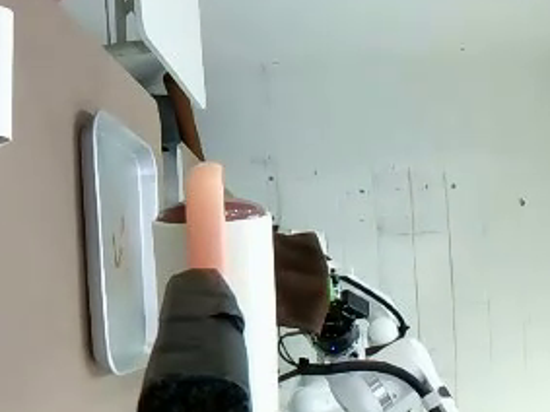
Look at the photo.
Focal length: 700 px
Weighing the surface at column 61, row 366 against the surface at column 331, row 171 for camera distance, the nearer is the surface at column 61, row 366.
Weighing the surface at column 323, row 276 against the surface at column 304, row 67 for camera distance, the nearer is the surface at column 323, row 276.
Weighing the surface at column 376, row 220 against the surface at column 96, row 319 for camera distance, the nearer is the surface at column 96, row 319.
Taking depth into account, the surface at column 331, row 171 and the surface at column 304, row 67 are 0.61m apart.
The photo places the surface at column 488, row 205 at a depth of 3.71m.
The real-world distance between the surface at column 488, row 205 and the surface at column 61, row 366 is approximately 3.26m.
